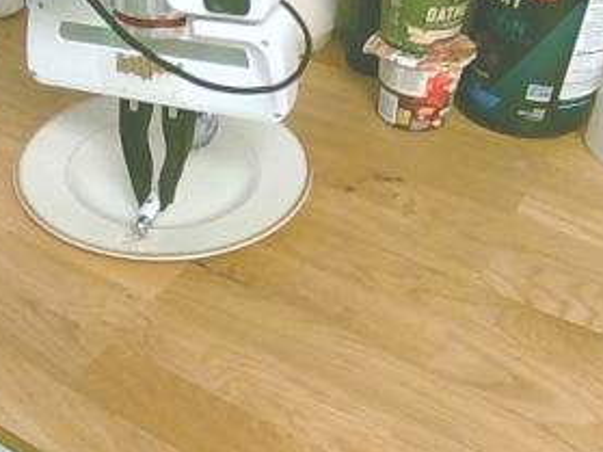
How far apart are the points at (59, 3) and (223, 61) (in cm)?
12.3
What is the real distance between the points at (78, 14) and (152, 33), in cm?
5.4
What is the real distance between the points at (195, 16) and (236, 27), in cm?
2.8
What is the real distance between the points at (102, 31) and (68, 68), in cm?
4.2
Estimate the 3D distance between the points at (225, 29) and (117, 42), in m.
0.086
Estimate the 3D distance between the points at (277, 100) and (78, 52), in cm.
14.8
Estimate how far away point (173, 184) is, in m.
0.661
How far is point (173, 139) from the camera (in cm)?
63.6
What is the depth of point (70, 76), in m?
0.628
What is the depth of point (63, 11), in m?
0.600
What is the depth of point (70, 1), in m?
0.593
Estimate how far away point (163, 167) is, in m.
0.654
